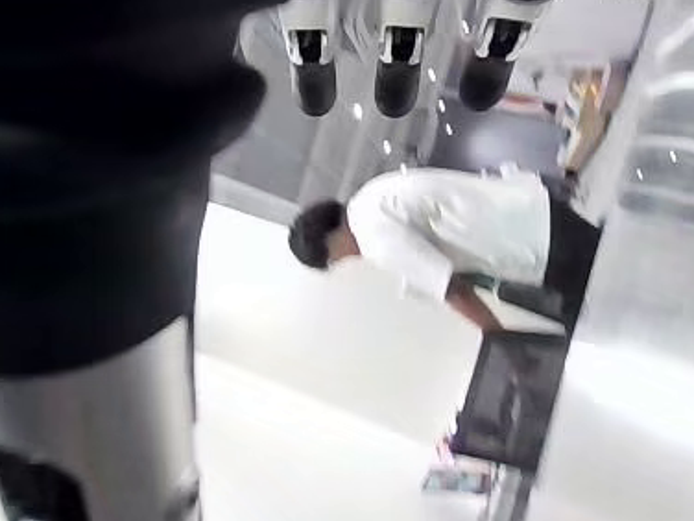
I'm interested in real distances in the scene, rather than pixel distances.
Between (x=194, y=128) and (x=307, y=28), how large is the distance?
0.11 m

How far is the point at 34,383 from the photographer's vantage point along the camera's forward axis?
0.07 meters

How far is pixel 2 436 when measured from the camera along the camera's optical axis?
2.81 inches

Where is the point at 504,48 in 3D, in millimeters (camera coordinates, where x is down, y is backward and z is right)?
(-57, -149, 42)

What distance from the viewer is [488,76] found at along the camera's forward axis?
16.2 centimetres

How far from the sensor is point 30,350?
0.209 ft

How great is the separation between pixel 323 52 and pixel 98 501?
13.0 centimetres

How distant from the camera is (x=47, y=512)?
0.08 metres

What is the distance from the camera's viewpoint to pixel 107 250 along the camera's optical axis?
60 mm

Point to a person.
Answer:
(440, 231)

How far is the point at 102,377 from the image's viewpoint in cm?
6.8

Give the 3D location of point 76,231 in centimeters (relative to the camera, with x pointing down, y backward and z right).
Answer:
(-0.3, -5.7, -2.8)

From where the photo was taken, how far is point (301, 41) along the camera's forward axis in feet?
0.52
